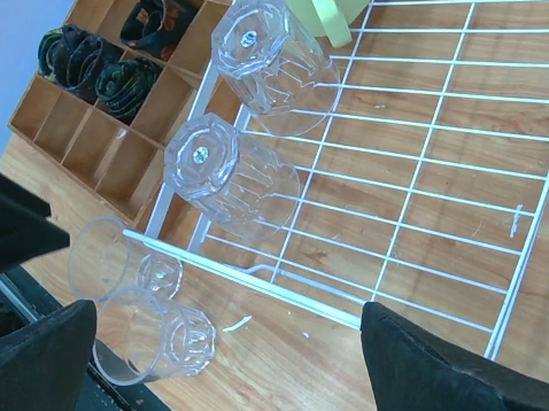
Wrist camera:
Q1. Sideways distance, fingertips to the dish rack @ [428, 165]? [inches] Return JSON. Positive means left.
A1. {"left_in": -6.3}

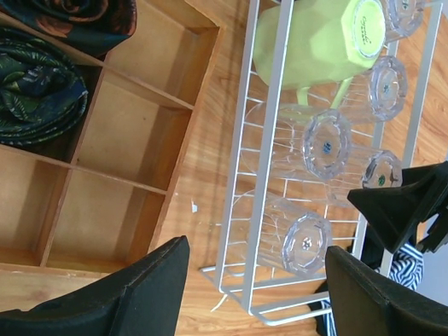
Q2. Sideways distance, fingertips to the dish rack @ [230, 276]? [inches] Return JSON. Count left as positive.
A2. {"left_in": 1.5}

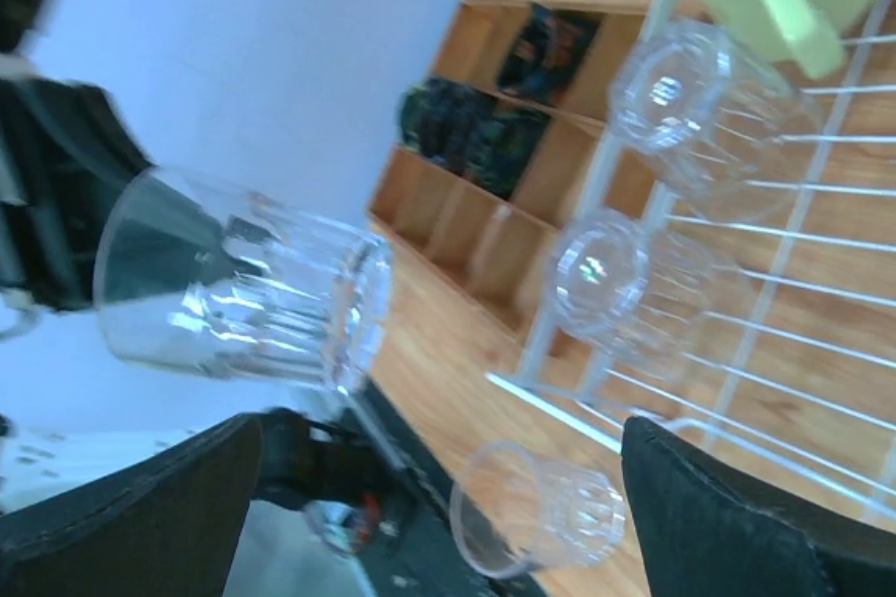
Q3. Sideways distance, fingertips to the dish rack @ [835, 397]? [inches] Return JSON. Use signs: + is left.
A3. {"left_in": -8.2}

